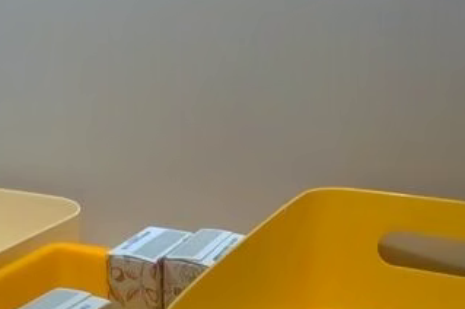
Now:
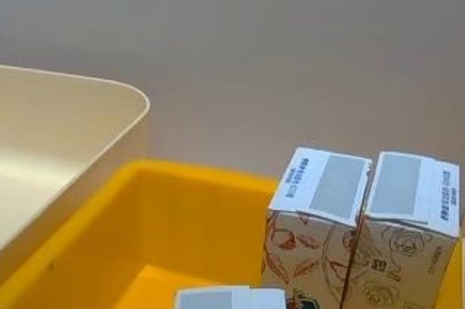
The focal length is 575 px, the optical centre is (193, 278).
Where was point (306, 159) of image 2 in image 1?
[149, 232]
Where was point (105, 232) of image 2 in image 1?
[23, 284]
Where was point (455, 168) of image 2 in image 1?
[241, 236]
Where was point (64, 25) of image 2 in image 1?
[31, 159]
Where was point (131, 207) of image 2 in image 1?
[49, 273]
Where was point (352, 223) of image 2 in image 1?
[154, 261]
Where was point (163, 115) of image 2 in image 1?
[99, 223]
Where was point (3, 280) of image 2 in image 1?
out of view
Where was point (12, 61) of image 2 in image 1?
out of view
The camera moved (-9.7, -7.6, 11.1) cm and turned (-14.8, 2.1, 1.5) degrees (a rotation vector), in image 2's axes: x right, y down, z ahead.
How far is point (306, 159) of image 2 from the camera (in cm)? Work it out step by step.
Same point in image 1: (149, 232)
Lens distortion: small
With the camera's turn undone = (149, 232) rotated by (14.8, -2.1, -1.5) degrees = (121, 77)
Parallax in x = 121 - 306 = -185 px
Pixels from centre = 121 - 193 = -72 px
Depth = (focal length * move right - pixels from centre * move ahead) / parallax = (575 * (-9.7) - (-72) * 11.1) / (-185) = (-5577.5 - (-799.2)) / (-185) = -4778.3 / (-185) = 25.8 cm
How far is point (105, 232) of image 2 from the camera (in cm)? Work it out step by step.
Same point in image 1: (23, 284)
Lens distortion: small
With the camera's turn undone = (23, 284) rotated by (14.8, -2.1, -1.5) degrees = (-8, 137)
Parallax in x = -8 - 105 = -113 px
Pixels from centre = -8 - 193 = -201 px
Depth = (focal length * move right - pixels from centre * move ahead) / parallax = (575 * (-9.7) - (-201) * 11.1) / (-113) = (-5577.5 - (-2231.1)) / (-113) = -3346.4 / (-113) = 29.6 cm
